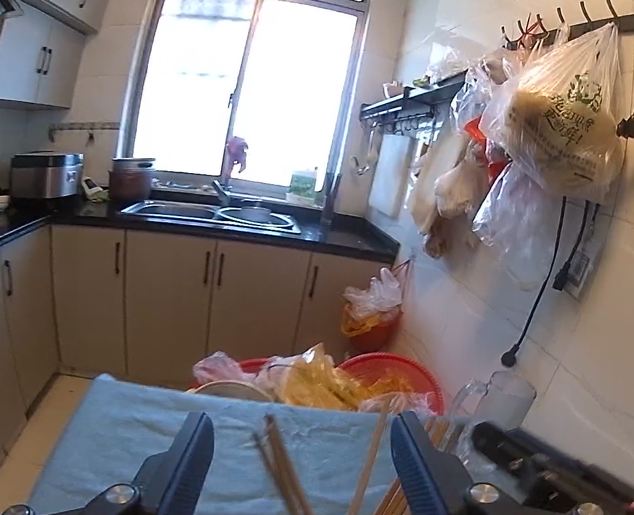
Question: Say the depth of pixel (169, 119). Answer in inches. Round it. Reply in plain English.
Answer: Pixel (169, 119) has a depth from the camera of 73 inches.

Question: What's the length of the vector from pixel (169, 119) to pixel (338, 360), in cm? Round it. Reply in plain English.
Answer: From pixel (169, 119) to pixel (338, 360) it is 152 centimeters.

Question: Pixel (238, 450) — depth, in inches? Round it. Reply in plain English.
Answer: The z-distance from the camera to pixel (238, 450) is 18 inches.

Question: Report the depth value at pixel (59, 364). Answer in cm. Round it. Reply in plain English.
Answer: Pixel (59, 364) has a depth from the camera of 143 centimeters.

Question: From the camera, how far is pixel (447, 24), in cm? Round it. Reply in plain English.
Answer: The camera is separated from pixel (447, 24) by 128 centimeters.

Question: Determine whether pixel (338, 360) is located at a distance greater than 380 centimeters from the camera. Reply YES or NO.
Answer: NO.

